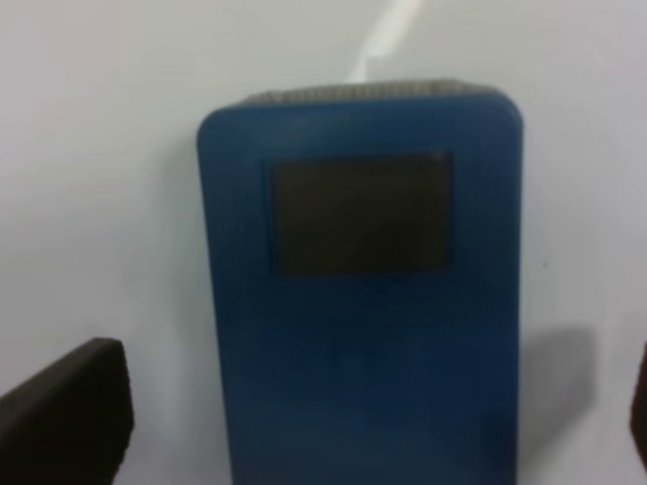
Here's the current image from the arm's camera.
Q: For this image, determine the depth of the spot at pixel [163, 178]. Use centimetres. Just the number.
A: 11.5
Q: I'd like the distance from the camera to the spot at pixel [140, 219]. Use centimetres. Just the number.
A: 11.7
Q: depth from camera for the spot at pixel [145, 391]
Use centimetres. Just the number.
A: 12.3
